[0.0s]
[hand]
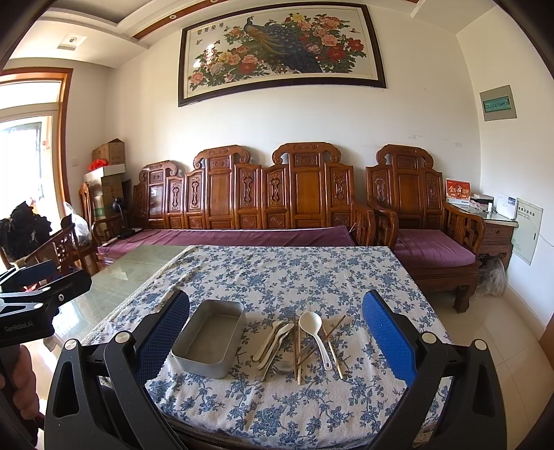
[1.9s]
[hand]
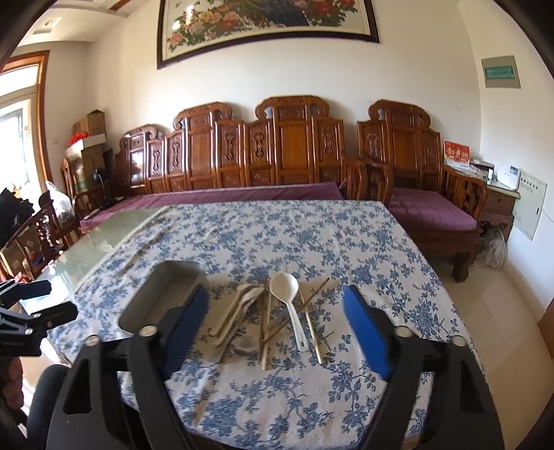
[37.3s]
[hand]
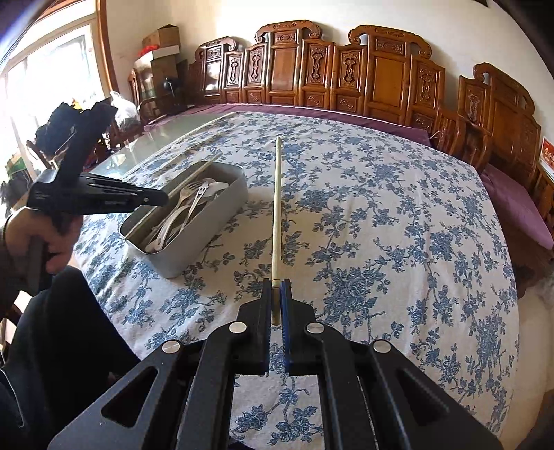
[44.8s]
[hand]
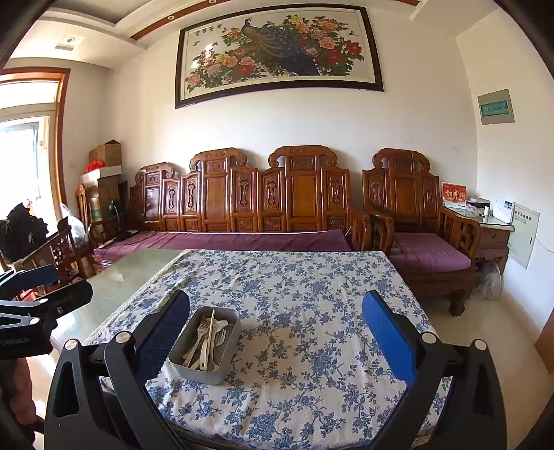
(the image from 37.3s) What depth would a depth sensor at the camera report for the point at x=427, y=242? 10.7 in
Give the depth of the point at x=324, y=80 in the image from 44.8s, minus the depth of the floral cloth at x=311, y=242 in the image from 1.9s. 30.0 in
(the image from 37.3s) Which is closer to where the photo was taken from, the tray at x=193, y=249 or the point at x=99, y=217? the tray at x=193, y=249
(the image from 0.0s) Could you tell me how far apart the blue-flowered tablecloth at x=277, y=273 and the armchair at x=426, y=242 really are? 39.7 in
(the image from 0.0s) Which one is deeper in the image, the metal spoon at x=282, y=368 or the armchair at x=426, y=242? the armchair
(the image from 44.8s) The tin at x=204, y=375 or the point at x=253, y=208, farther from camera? the point at x=253, y=208
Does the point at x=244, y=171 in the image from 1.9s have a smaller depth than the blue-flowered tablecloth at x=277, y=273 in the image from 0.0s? no
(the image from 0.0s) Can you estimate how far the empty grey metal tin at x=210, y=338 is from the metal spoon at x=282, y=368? 7.9 in
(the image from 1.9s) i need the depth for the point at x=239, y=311 14.5 in
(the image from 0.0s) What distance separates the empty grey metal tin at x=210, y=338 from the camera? 18.3 in
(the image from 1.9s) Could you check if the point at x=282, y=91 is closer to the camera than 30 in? no
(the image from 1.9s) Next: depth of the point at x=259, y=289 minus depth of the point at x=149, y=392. 14.5 in
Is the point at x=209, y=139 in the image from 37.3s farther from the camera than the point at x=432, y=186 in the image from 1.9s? no
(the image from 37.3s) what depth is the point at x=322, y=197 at 14.3 in
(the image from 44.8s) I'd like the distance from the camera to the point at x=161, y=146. 68.2 in
